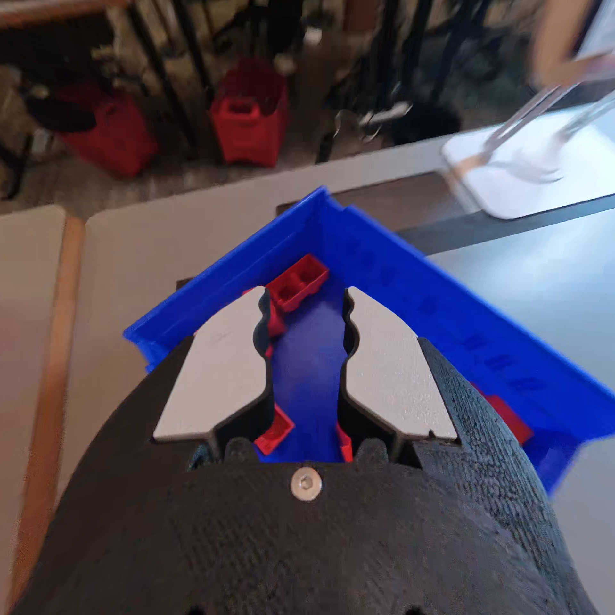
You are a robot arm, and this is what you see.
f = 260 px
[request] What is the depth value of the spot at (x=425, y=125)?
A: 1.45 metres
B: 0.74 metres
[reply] A
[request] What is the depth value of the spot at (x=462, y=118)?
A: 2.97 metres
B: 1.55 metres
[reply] B
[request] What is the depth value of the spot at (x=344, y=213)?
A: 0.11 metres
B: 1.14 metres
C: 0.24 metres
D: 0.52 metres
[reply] C
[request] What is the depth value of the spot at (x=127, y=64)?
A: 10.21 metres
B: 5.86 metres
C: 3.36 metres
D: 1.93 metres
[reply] D
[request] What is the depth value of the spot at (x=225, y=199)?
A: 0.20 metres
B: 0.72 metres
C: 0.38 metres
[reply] C
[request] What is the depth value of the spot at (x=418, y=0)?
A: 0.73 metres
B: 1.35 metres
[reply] B
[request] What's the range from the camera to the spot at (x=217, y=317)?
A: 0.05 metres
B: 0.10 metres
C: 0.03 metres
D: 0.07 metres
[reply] B
